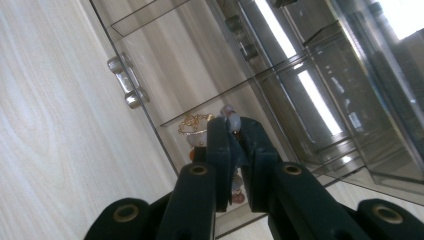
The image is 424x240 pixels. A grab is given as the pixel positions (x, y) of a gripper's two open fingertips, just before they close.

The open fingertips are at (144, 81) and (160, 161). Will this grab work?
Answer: No

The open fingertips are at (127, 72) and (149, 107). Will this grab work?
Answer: No

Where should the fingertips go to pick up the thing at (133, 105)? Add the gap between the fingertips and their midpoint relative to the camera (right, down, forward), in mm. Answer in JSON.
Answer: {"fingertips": [[116, 100], [158, 78]], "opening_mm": 35, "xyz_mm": [-55, -22, 161]}

